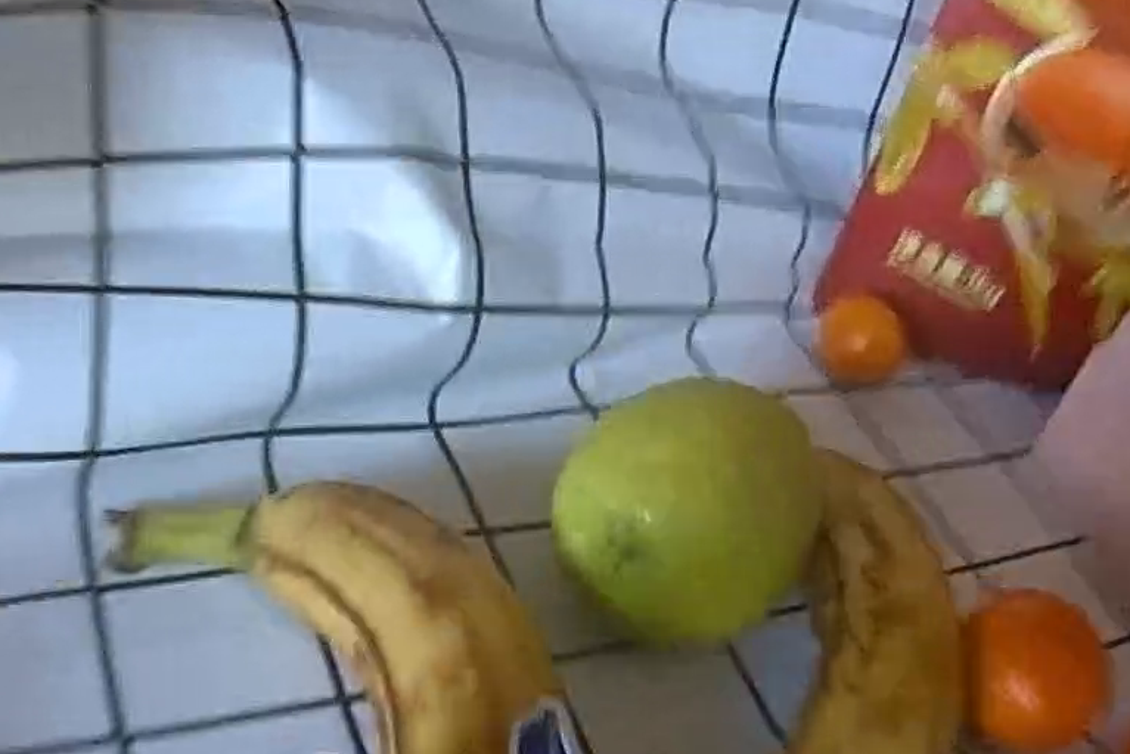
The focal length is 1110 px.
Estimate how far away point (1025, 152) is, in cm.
30.6
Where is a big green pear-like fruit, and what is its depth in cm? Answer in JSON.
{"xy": [689, 496], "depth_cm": 22.1}
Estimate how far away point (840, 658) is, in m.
0.225
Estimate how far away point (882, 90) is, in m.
0.364
